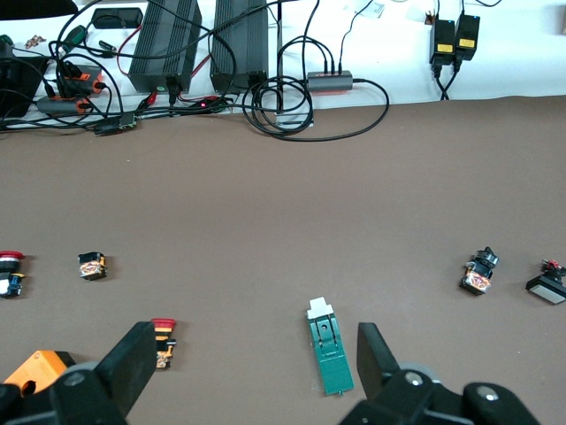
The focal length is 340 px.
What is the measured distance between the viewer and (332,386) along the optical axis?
0.491m

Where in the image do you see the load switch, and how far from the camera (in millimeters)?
(328,354), 504 millimeters

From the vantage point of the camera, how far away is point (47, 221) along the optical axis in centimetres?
66.1

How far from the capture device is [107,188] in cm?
68.2

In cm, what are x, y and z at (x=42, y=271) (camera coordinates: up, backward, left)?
(-10.0, -62.2, 44.5)

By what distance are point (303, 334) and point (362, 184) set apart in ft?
0.959

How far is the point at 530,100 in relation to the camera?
69.6cm

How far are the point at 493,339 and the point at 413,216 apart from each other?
23.0 cm

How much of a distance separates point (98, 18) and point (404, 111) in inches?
31.28

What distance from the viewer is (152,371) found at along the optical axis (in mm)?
146

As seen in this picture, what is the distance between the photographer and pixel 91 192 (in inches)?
26.79

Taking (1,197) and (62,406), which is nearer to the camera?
(62,406)

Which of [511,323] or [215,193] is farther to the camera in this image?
[215,193]

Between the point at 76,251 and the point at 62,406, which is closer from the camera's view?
the point at 62,406

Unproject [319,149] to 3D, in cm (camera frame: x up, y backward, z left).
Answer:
(13.4, -68.5, -6.8)

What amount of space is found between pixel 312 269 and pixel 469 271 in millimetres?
255

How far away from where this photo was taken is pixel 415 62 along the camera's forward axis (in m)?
0.770

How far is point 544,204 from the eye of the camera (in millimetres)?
609
